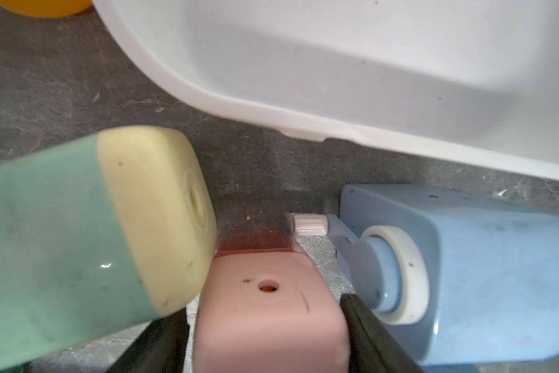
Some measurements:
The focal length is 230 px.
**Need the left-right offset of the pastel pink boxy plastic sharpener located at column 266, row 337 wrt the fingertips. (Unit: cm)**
Right 0.2 cm.

